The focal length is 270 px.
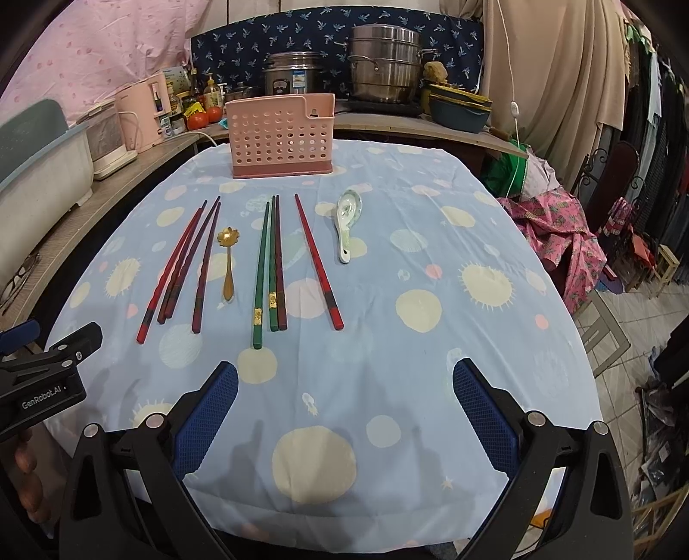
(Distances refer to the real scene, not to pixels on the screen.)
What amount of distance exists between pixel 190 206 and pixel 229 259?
17.7cm

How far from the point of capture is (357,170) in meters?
0.46

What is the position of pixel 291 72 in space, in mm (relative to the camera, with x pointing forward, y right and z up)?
(742, -205, 818)

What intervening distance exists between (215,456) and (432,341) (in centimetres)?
19.6

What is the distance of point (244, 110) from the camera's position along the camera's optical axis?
0.34 metres

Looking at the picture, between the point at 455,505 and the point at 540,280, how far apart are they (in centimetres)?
28.2

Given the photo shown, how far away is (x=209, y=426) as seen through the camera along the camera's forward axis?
8.0 cm

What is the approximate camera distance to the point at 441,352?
21.1 centimetres

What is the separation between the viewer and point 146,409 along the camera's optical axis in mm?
158

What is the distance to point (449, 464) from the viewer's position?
0.478 ft

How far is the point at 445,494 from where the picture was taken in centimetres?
13.0

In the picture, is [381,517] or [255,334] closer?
[381,517]

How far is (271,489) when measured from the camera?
0.434ft

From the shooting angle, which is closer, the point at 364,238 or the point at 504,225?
the point at 364,238

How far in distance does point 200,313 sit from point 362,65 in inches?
37.01

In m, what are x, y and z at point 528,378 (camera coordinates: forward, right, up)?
(0.190, 0.163, -0.080)

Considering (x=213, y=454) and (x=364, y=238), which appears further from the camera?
(x=364, y=238)
